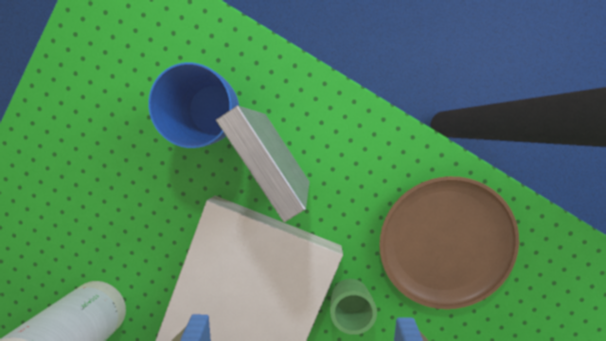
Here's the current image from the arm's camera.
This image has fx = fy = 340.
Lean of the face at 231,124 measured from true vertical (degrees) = 90 degrees
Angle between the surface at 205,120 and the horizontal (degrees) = 0 degrees
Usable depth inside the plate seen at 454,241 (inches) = 0.4 in
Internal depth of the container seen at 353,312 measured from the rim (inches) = 1.2 in
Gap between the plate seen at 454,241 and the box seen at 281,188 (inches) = 3.3 in
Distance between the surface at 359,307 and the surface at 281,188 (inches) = 8.0 in
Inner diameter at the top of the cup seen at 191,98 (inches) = 2.6 in
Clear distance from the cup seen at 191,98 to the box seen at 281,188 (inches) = 0.2 in
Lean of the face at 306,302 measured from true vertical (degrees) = 90 degrees
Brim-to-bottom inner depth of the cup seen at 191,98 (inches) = 2.6 in
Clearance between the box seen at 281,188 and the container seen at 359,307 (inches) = 4.2 in
